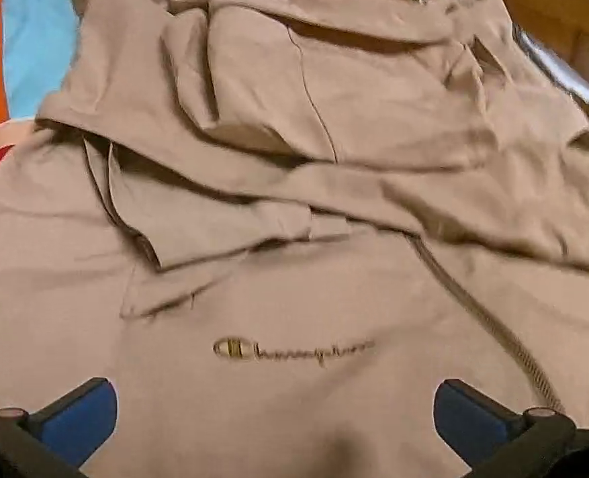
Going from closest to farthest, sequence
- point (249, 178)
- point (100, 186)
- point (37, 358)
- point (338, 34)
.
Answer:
point (37, 358), point (100, 186), point (249, 178), point (338, 34)

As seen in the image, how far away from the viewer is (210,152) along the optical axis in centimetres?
35.0

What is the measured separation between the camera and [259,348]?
0.726ft

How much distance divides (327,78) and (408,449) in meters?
0.286

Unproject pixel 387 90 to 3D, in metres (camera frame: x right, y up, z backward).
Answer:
(0.077, 0.123, -0.393)

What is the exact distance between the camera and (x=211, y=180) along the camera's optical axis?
31.1 cm

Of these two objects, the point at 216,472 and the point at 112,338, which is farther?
the point at 112,338

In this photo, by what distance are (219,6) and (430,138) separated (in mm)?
208

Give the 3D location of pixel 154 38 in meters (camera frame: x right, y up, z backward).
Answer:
(-0.128, 0.187, -0.422)

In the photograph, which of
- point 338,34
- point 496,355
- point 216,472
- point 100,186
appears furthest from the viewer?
point 338,34

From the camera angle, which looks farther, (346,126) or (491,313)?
(346,126)

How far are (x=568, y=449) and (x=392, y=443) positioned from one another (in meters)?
0.115

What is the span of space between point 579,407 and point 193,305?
198 millimetres

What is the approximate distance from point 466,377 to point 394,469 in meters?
0.060

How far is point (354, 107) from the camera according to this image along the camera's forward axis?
36.5cm

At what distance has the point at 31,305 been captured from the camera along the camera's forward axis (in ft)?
0.692

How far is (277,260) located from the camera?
0.922 feet

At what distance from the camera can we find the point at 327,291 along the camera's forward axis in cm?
26.5

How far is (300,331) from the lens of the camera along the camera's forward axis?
0.773 ft

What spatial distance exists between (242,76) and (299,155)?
0.254ft

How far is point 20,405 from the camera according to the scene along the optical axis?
16.6 cm

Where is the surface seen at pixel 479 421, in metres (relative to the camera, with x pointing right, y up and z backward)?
(0.044, -0.042, -0.106)

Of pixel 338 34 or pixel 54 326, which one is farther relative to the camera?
pixel 338 34
